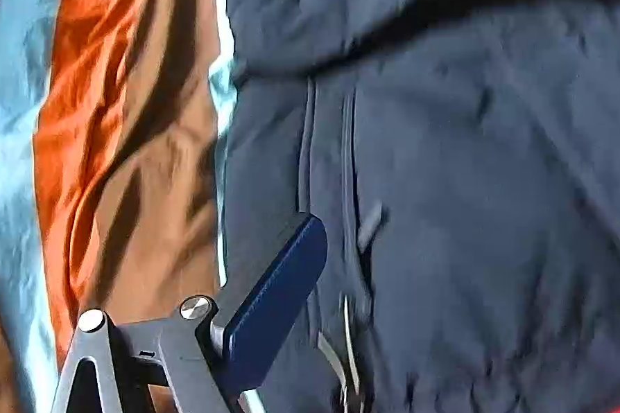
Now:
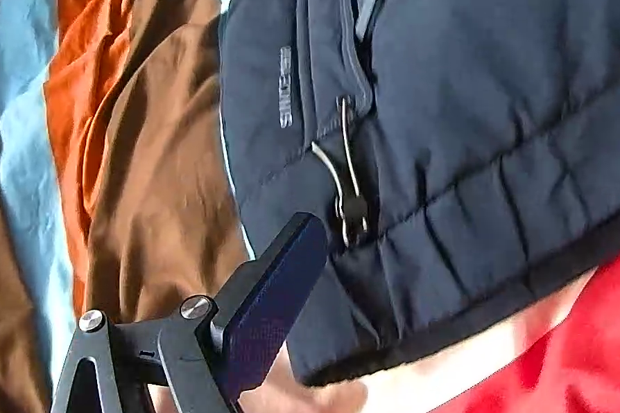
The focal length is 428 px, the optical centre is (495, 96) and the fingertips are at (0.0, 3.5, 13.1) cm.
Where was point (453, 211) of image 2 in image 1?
out of view
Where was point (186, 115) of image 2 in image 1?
[185, 247]
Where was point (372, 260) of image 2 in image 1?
out of view
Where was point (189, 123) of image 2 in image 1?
[188, 256]
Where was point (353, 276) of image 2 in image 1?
out of view
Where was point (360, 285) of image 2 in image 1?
out of view
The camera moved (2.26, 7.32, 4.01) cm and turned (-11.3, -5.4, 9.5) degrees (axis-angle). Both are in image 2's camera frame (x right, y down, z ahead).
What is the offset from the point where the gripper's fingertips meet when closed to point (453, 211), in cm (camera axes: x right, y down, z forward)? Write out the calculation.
Same point in image 1: out of view, so can't triangulate
Depth ≈ 14.1 cm
Right of the camera = (x − centre x) × depth / focal length = (453 − 495) × 14.1 / 428 = -1.4 cm
Down from the camera = (y − centre y) × depth / focal length = (211 − 96) × 14.1 / 428 = 3.8 cm
From the fingertips = (right, down, depth) − fingertips = (-1.4, 3.8, 14.1) − (0.0, 3.5, 13.1) = (-1.4, 0.3, 1.0) cm
Would closing now pinch that exact spot? maybe
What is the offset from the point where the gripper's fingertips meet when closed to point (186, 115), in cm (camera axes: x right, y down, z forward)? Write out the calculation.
Same point in image 1: (185, 247)
Lens distortion: too large to triangulate
Depth ≈ 24.0 cm
Right of the camera ≈ -21.5 cm
Down from the camera ≈ 1.3 cm
From the fingertips = (right, down, depth) − fingertips = (-21.5, 1.3, 24.0) − (0.0, 3.5, 13.1) = (-21.5, -2.2, 10.9) cm
Would closing now pinch that exact spot? no
